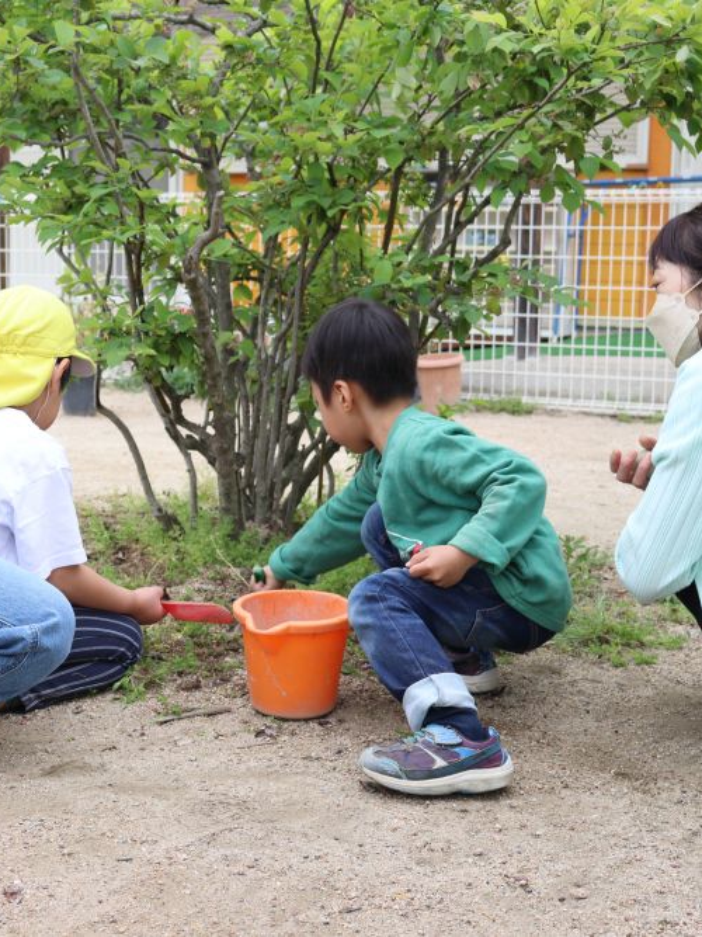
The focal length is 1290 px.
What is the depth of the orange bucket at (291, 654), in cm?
267.4
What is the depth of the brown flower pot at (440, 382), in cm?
706.2
